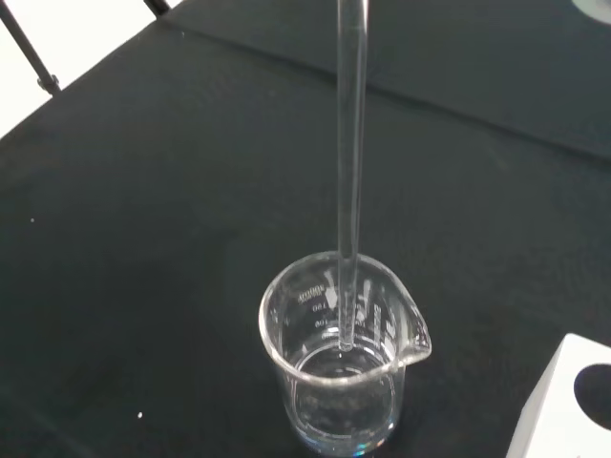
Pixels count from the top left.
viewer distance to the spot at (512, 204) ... 41.2cm.
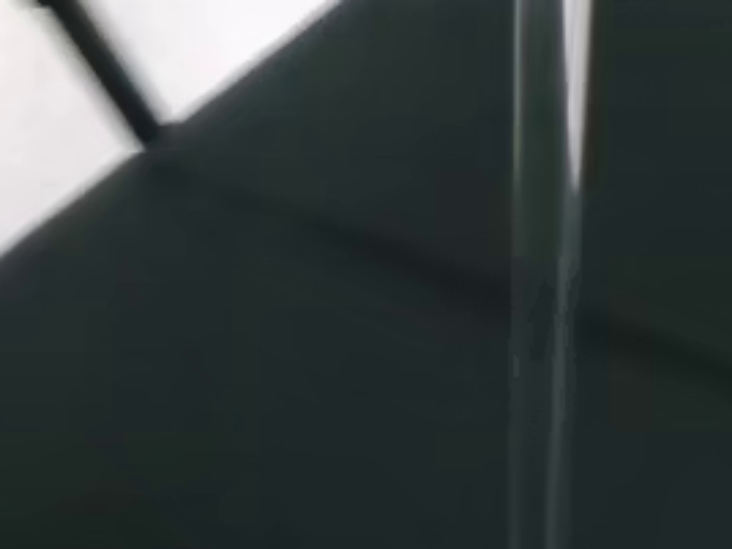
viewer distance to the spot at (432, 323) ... 61.5cm.
